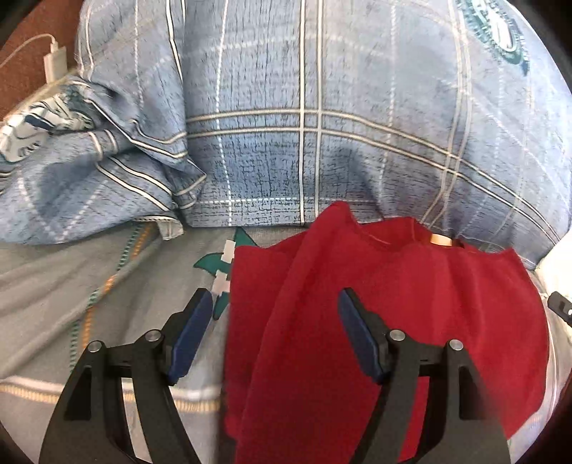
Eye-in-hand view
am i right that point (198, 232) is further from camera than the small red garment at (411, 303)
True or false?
true
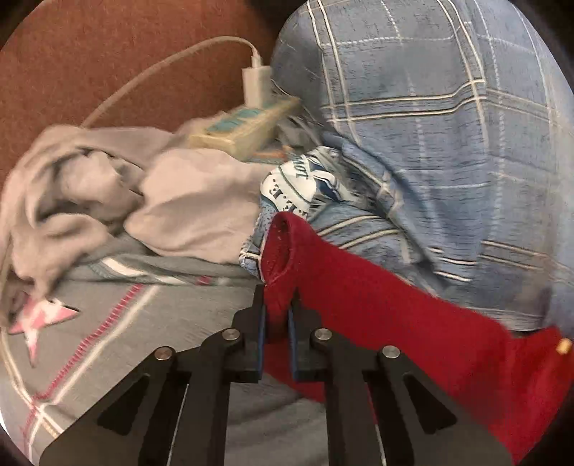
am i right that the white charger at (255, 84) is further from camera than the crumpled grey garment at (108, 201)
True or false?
true
